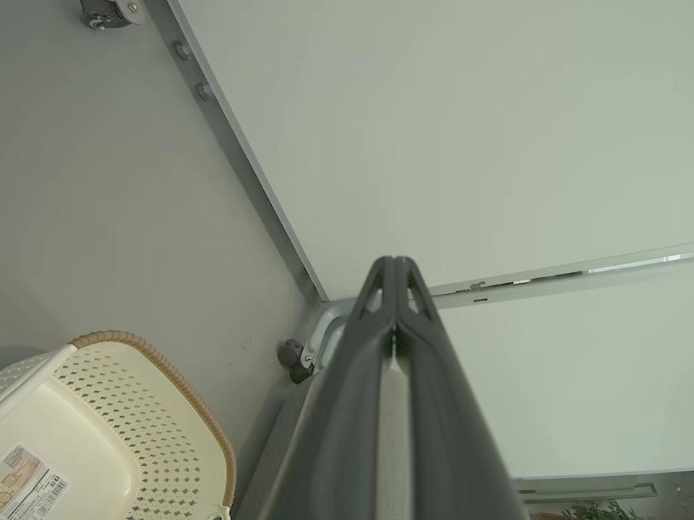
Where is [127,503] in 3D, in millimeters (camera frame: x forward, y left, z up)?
(492, 290, -324)

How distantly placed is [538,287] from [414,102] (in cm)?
53.6

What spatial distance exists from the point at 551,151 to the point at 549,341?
539 mm

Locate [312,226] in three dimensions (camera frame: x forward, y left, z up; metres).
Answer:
(0.857, 0.078, 0.081)

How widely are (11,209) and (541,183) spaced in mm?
835

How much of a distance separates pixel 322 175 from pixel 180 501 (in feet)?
1.977

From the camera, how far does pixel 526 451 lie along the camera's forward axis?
1239mm

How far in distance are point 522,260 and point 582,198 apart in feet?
0.615

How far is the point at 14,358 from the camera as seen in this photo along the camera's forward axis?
42.6cm

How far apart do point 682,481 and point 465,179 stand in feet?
17.157

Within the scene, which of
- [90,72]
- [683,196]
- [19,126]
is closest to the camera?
[19,126]

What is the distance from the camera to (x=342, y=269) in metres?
0.916

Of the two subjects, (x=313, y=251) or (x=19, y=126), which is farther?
(x=313, y=251)

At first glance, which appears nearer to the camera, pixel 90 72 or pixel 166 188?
pixel 90 72

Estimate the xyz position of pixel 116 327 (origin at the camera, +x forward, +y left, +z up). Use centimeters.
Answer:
(53.7, 32.7, -9.6)

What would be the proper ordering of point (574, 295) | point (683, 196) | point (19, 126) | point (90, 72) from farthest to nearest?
point (574, 295) → point (683, 196) → point (90, 72) → point (19, 126)

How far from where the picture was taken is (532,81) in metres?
0.578

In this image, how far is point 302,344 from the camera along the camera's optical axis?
0.966 meters

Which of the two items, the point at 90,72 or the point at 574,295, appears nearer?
the point at 90,72

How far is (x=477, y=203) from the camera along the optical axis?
2.408 ft

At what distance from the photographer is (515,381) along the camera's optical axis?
103.4cm

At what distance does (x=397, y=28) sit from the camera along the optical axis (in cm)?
58.1

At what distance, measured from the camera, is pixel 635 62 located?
520 mm
